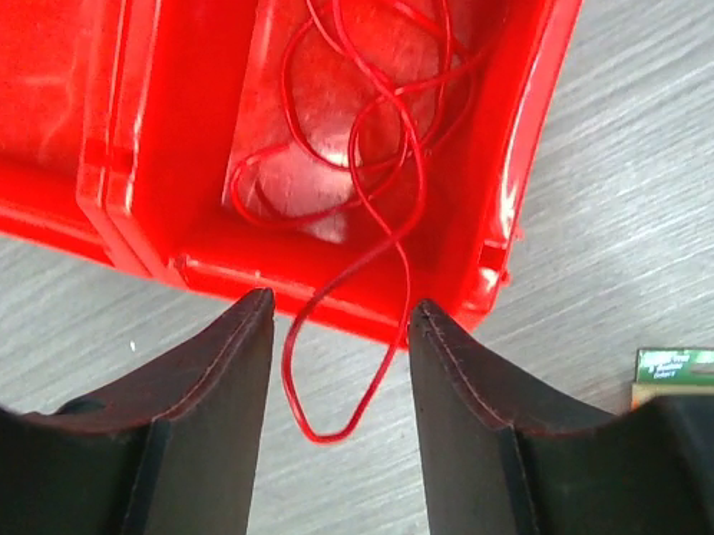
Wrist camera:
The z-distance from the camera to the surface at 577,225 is 9 inches.
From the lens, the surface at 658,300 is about 9 inches away.
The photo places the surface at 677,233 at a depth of 9 inches.
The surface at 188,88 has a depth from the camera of 7 inches.
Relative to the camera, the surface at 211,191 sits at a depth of 9 inches.
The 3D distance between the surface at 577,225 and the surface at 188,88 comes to 6 inches.
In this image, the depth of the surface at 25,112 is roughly 10 inches.
